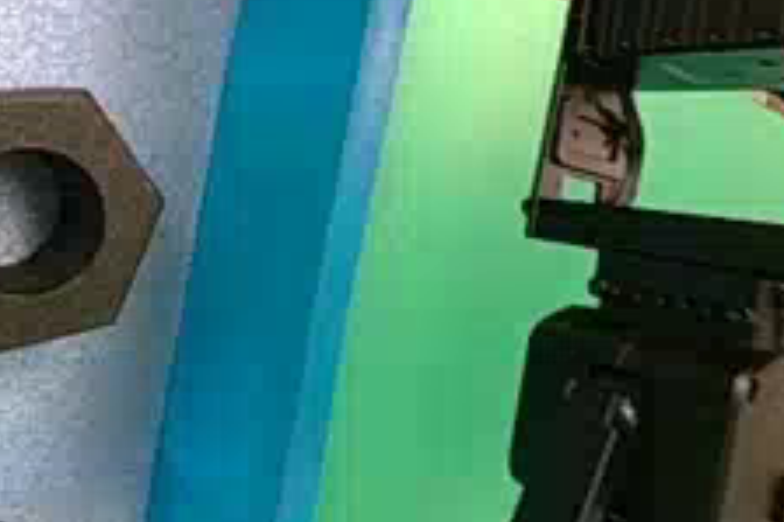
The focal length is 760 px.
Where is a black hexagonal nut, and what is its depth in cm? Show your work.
Position in the image: (12, 306)
Opposite edges: (7, 92), (7, 348)
Span in pixels = 348 - 92 = 256 px
True span ≈ 9.2 cm
Depth = focal length * true span / span in pixels = 760 * 9.2 / 256 = 27.3 cm
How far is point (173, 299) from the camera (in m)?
0.347
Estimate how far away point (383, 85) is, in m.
0.288
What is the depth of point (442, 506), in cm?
50.7
